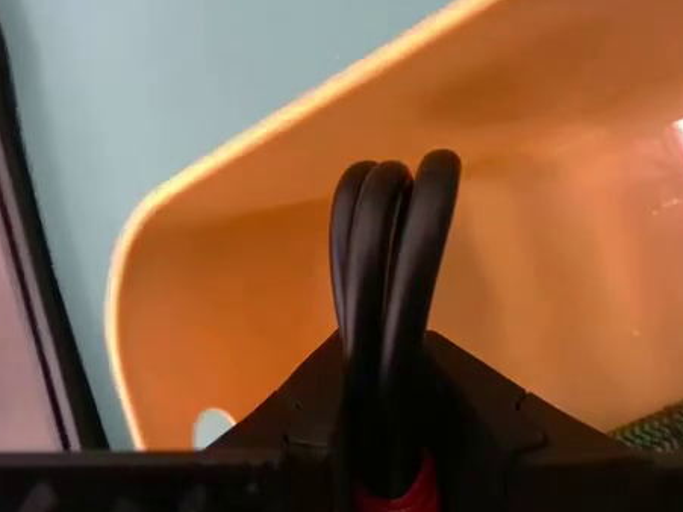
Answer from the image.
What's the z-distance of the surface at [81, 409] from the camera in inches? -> 9.1 inches
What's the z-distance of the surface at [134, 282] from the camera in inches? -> 4.5 inches
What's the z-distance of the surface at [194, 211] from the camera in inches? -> 4.5 inches
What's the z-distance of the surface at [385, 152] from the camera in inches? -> 4.6 inches
